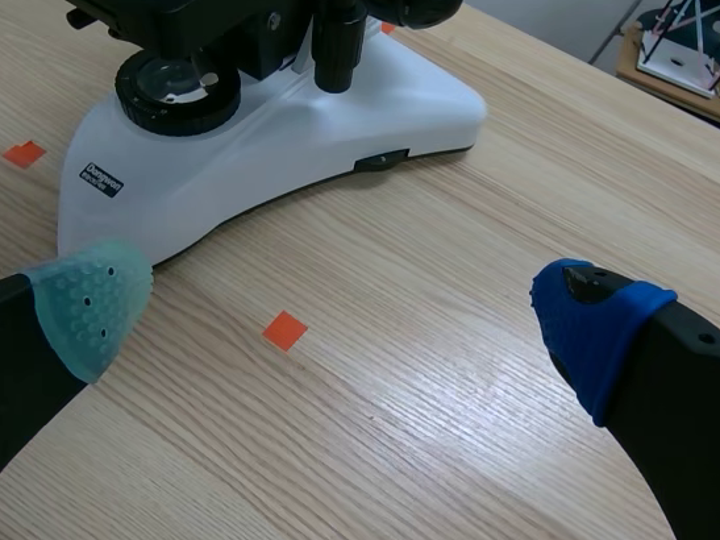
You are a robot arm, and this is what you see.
If you measured straight from the surface at (x=394, y=311) to the surface at (x=307, y=427) with a ruler, what would you get in centimetres? A rough figure will do.
Approx. 9 cm.
Camera distance of the surface at (x=394, y=311) in centimetres? A rough figure will do.
Approx. 32 cm.
How far is the surface at (x=315, y=282) from me, looking through this camera in centimetres? A rough figure will do.
Approx. 32 cm.
Could you estimate how far the surface at (x=307, y=427) is from the camera in centimetres? A rough figure will do.
Approx. 28 cm.
Work out how far the surface at (x=315, y=282) is from the surface at (x=535, y=49). (in centimetres) A rough figure will do.
Approx. 34 cm.
How far does the camera sit from the surface at (x=535, y=49) in centimetres? A rough figure will do.
Approx. 49 cm.
Checking: how far is the surface at (x=654, y=437) from my camera right now in centimetres? A rough figure will do.
Approx. 8 cm.
The surface at (x=652, y=99) is how far from the camera in centimetres? A rough figure will do.
Approx. 47 cm.
